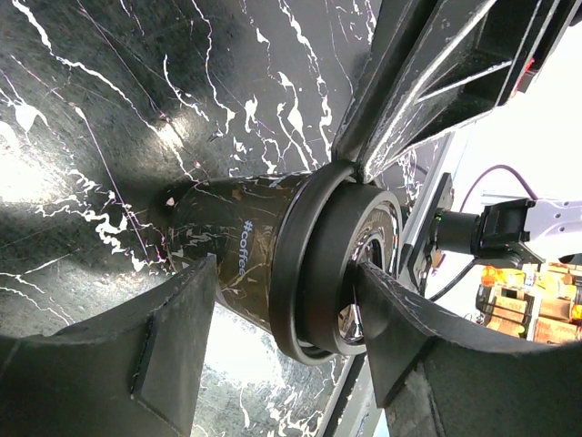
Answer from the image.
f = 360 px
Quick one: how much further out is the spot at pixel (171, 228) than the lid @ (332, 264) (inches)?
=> Roughly 2.6 inches.
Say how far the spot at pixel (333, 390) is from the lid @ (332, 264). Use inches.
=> Roughly 12.1 inches.
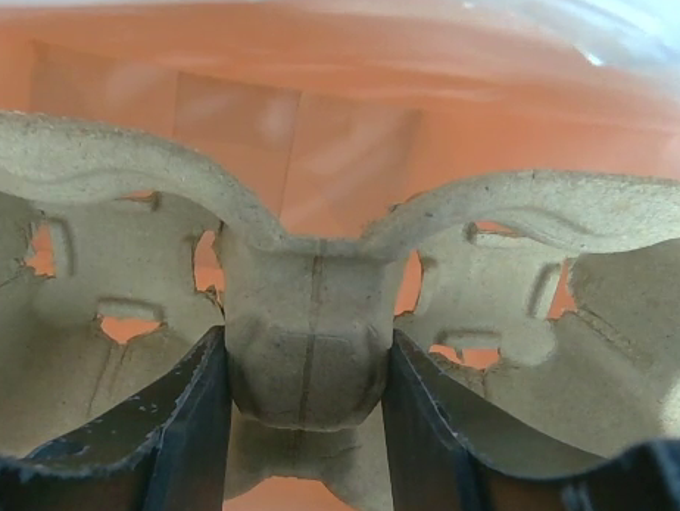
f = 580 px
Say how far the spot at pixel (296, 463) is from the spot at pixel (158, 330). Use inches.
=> Roughly 2.1 inches.
